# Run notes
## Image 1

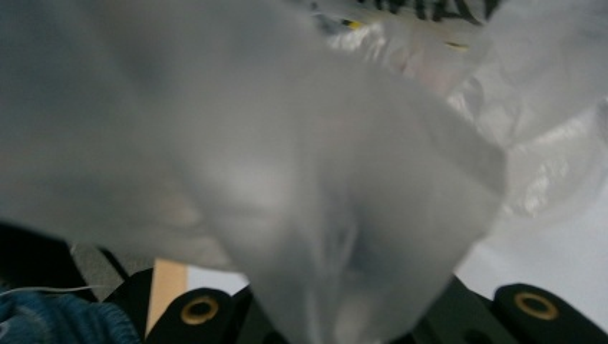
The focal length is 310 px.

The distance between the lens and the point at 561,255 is 8.6 inches.
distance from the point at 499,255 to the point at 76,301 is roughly 15.5 inches
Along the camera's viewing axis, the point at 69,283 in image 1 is 15.3 inches out.
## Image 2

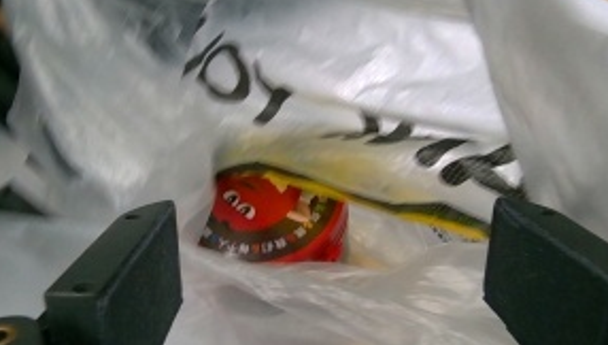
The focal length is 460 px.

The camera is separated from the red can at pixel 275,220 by 6.5 inches.
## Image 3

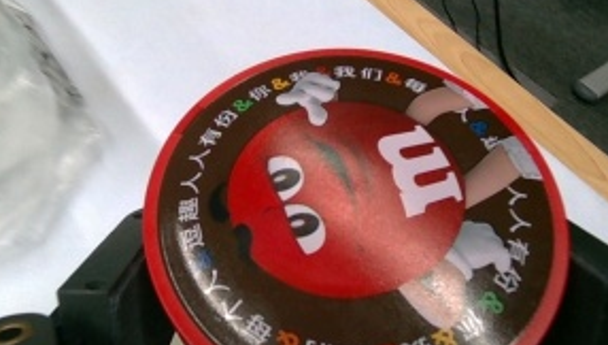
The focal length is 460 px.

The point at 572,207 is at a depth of 11.3 inches.
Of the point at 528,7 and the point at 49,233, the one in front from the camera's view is the point at 49,233.
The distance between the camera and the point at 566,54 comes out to 52.7 inches.
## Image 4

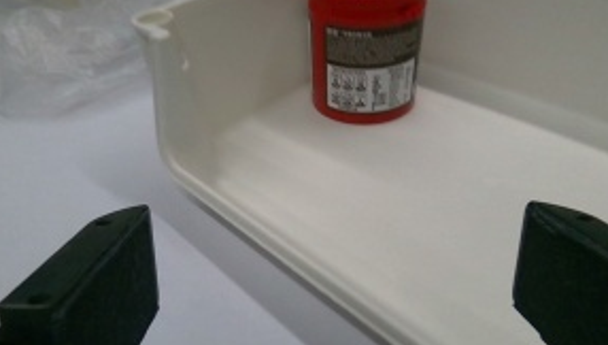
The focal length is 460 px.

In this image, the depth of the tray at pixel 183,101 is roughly 8.4 inches.
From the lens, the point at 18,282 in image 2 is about 9.8 inches away.
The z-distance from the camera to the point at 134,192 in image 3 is 10.6 inches.
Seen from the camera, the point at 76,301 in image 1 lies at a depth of 12.5 inches.
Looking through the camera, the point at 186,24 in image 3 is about 13.6 inches away.
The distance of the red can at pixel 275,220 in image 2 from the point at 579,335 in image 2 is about 4.2 inches.
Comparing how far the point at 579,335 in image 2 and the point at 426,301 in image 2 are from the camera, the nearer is the point at 579,335 in image 2.
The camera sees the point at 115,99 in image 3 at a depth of 12.0 inches.
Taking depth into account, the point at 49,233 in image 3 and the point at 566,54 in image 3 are 57.0 inches apart.
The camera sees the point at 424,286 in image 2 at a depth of 8.5 inches.
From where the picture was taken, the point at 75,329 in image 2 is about 2.4 inches away.
